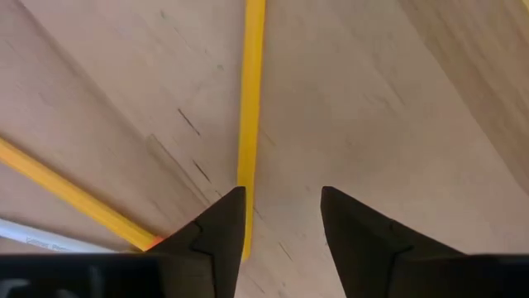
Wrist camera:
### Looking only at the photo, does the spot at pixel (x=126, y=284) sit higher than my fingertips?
nope

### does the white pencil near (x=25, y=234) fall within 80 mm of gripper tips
nope

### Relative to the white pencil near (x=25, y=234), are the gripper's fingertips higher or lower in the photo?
higher

